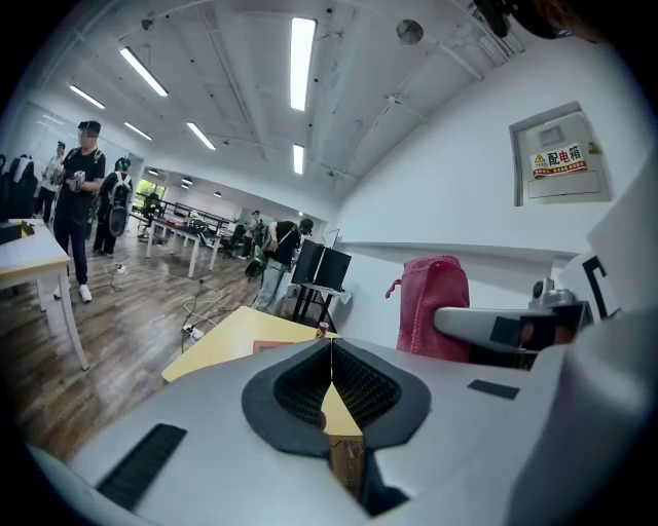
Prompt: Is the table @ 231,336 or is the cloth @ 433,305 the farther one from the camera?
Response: The table, I'd say.

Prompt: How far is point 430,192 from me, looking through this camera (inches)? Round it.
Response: Around 44in.

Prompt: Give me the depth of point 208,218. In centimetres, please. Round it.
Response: Approximately 469cm.

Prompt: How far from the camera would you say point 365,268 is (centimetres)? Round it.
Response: 213cm from the camera.

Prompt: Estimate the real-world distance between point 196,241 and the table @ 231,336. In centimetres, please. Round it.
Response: Looks like 246cm.

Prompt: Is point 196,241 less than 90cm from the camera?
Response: Nope

